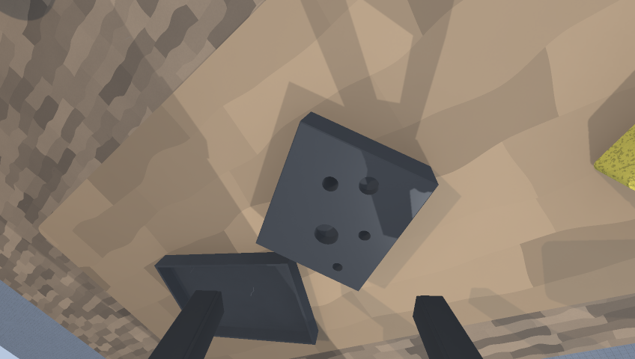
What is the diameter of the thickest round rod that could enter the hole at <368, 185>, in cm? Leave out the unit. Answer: 0.9
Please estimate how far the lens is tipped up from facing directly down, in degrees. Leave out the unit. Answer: 29
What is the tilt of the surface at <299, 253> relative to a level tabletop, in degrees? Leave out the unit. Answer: 0
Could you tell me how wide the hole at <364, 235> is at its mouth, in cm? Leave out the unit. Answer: 0.6
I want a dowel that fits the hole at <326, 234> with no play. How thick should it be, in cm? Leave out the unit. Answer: 1.3
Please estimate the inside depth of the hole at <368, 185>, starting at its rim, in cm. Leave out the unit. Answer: 0.5
